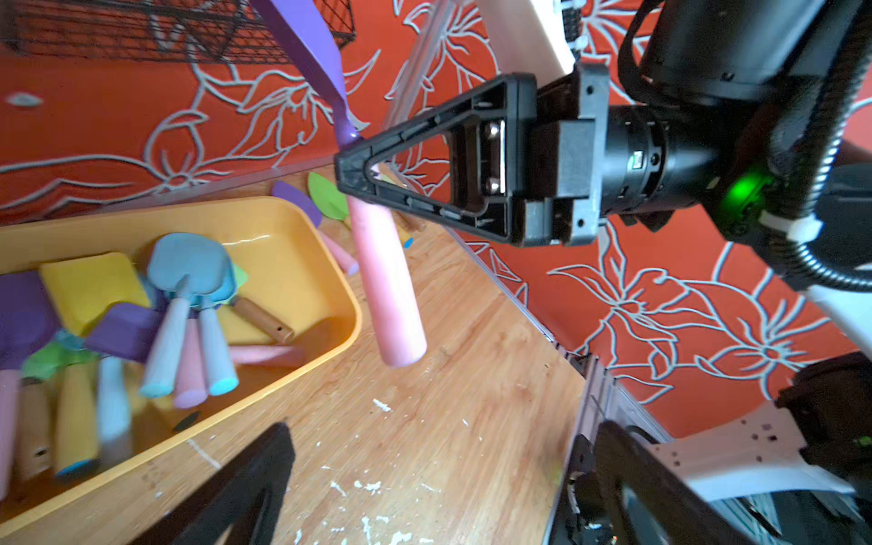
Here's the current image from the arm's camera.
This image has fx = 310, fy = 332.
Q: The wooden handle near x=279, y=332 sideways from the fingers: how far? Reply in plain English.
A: Close to 20.7 cm left.
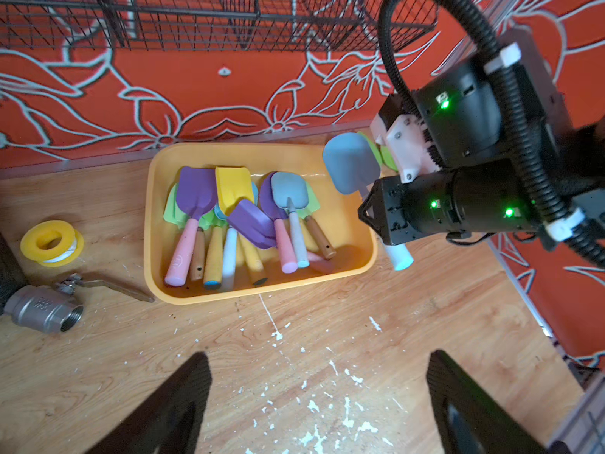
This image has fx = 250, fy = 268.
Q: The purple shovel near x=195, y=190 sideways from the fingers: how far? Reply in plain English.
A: Close to 20.6 cm left.
